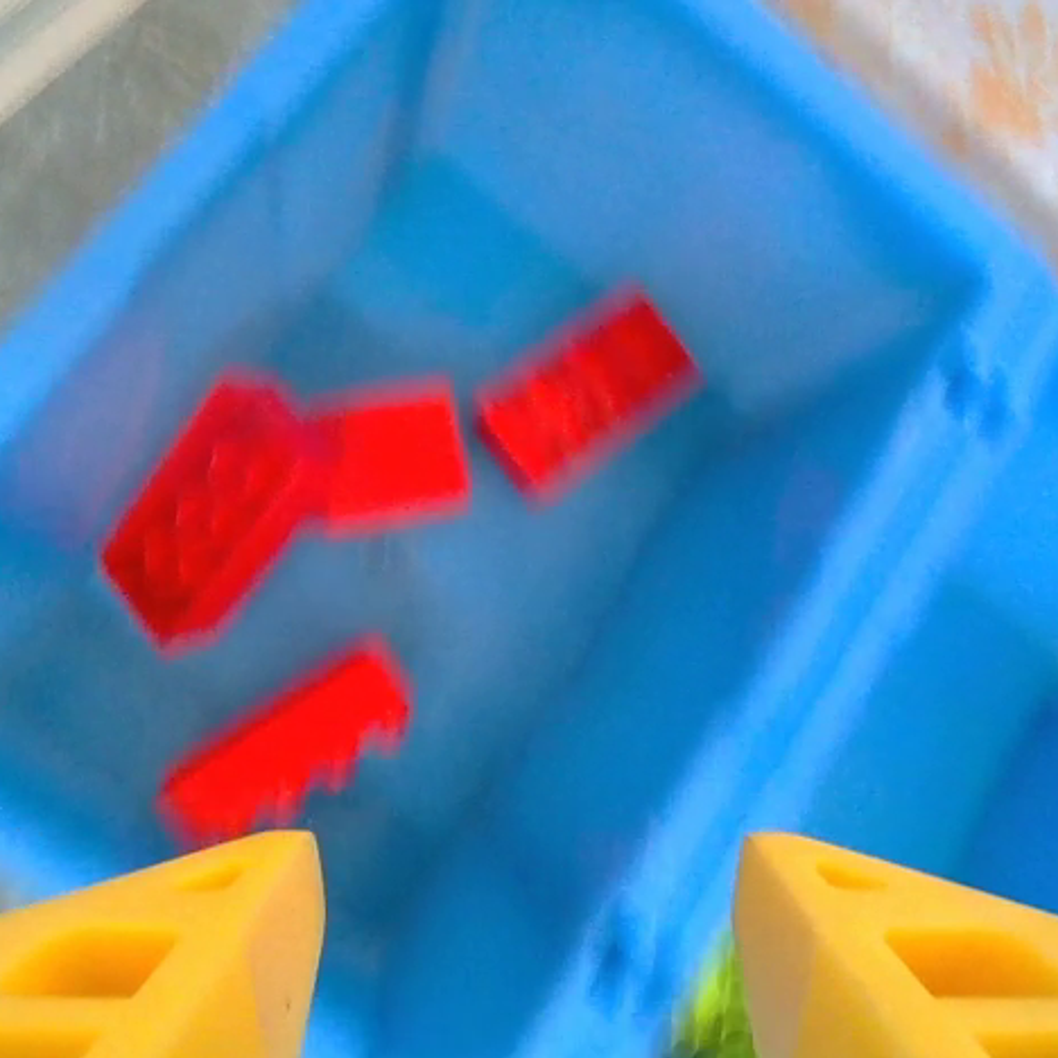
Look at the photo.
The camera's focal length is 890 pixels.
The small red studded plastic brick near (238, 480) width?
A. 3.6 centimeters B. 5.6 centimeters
A.

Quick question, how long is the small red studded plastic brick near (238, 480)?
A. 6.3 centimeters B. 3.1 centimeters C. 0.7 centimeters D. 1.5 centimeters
A.

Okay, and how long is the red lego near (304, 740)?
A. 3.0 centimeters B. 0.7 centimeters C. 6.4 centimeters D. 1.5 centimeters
C.

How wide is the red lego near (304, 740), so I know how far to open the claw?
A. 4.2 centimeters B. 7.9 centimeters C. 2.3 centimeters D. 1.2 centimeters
C.

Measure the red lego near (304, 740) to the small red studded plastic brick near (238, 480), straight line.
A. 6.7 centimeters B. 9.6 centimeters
A.

